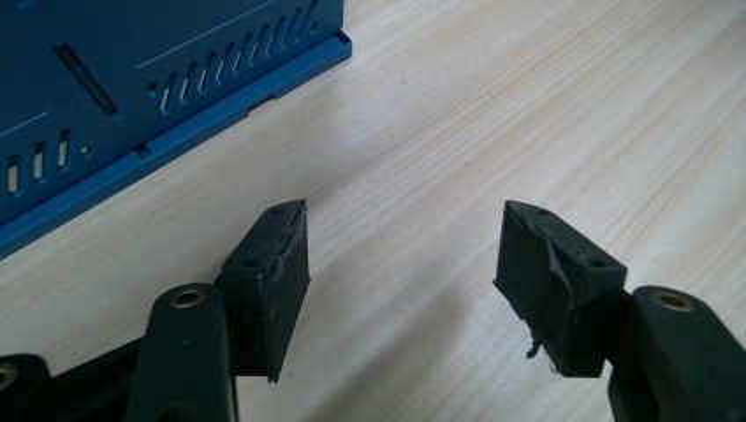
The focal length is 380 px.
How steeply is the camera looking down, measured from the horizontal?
around 66 degrees
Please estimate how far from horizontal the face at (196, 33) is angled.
around 88 degrees
